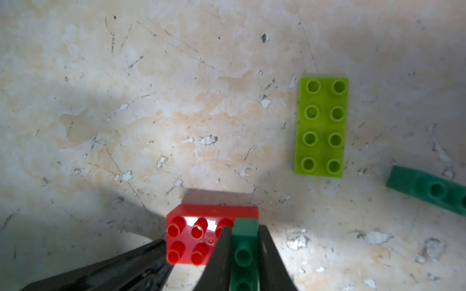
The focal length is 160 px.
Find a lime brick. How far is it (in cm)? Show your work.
Position in the image: (320, 125)
Opposite edges: (296, 125), (345, 128)
Apparent size = √((345 − 296)² + (128 − 125)²) = 49 px
Real size ≈ 3.1 cm
Depth = focal length × real size / apparent size = 160 × 3.1 / 49 = 10.1 cm
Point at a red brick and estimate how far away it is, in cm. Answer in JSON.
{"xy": [191, 236], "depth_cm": 10.6}
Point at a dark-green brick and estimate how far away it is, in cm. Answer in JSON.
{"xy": [245, 252], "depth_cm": 8.0}
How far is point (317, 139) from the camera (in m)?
0.105
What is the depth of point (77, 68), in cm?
14.5
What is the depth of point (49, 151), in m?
0.150
